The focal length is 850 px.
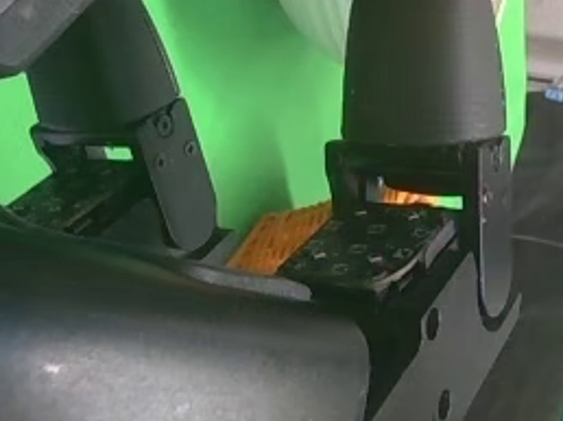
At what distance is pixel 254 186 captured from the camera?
0.473 m

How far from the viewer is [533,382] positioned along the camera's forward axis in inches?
40.84

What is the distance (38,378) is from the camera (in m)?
0.078

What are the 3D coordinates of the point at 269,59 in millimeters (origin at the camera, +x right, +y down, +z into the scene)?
(-6, -82, 460)

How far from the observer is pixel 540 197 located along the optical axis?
1220 millimetres

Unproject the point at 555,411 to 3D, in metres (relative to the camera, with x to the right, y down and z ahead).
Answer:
(0.328, 0.240, 1.008)

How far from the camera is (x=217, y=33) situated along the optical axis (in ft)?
1.351

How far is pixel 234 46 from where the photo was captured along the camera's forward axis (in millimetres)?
428

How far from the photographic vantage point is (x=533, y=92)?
1362 millimetres

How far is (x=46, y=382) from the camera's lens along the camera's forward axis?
0.258 feet

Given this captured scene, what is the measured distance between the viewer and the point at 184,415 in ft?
0.292
